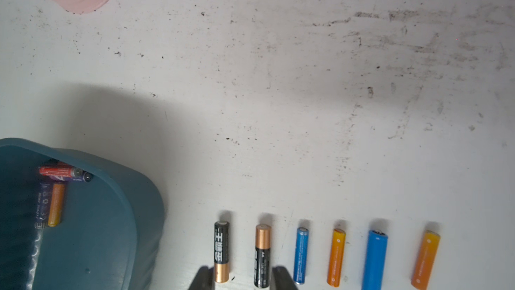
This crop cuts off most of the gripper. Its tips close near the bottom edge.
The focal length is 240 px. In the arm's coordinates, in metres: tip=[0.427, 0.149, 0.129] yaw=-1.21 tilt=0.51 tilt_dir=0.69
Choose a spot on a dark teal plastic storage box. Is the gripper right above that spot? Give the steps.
Dark teal plastic storage box: pixel (151, 235)
Spot straight below the gripper: (261, 207)
Offset right in the picture ~ -0.088 m
Offset up in the picture ~ -0.017 m
Picture right, in the arm's axes = (cos(yaw), sin(yaw)) = (cos(-1.21), sin(-1.21)) = (0.353, -0.936)
Picture up, in the arm's axes = (-sin(yaw), cos(yaw)) = (0.936, 0.353)
Move = offset right * picture right + offset up * picture up = -0.088 * (0.353, -0.936) + (-0.017) * (0.936, 0.353) = (-0.047, 0.076) m
New position = tip + move = (0.427, 0.149) + (-0.047, 0.076) = (0.380, 0.225) m
Length of the move = sqrt((-0.047)**2 + 0.076**2) = 0.089 m
Lined up (within 0.02 m)? 0.089 >= 0.02, so no
